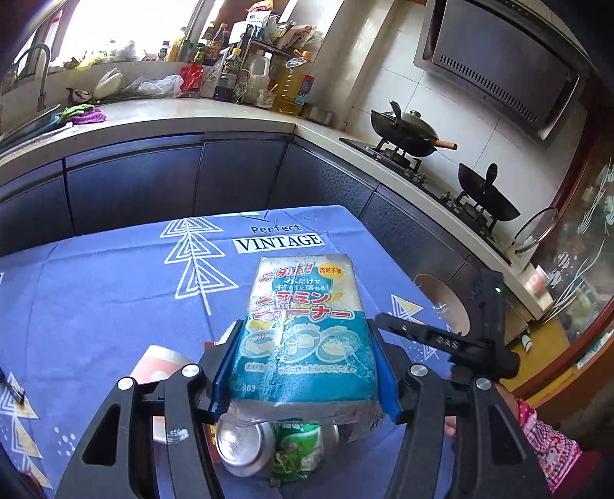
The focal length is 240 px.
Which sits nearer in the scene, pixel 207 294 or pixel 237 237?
pixel 207 294

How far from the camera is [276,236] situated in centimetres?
41.2

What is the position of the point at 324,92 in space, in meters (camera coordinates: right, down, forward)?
(0.111, -0.928, 1.020)

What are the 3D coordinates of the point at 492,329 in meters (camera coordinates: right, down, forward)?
(0.187, 0.064, 0.171)

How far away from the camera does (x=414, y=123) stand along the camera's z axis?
65.9 centimetres

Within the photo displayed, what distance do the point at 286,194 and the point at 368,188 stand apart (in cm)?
34.1

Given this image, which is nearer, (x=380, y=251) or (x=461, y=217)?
(x=380, y=251)

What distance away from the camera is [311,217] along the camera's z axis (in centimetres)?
49.2

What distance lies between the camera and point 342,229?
502mm

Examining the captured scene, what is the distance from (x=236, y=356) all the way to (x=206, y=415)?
0.03 metres

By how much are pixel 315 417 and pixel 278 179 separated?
927 mm

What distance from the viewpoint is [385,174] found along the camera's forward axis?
2.161 feet

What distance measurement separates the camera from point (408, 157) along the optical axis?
866 millimetres

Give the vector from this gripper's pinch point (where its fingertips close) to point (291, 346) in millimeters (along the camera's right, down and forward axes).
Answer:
(-5, -1, -37)

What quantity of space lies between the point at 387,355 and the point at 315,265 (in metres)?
0.07

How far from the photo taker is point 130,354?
0.610ft

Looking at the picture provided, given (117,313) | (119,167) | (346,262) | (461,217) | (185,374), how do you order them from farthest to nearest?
(461,217) → (119,167) → (117,313) → (346,262) → (185,374)

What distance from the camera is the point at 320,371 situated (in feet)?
0.28

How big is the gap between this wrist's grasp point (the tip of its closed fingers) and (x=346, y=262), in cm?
4.5

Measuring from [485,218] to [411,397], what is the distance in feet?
3.22

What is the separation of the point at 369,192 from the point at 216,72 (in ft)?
2.72

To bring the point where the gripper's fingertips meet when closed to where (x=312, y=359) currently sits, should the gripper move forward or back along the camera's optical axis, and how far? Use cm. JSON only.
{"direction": "back", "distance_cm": 4.2}

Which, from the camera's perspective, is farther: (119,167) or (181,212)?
(181,212)

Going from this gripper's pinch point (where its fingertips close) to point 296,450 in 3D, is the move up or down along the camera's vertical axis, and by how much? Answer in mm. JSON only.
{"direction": "down", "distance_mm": 120}

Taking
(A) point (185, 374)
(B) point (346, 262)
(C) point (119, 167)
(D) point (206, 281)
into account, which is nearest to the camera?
(A) point (185, 374)

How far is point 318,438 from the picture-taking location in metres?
0.16

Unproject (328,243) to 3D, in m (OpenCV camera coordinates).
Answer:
(0.047, -0.039, 0.447)
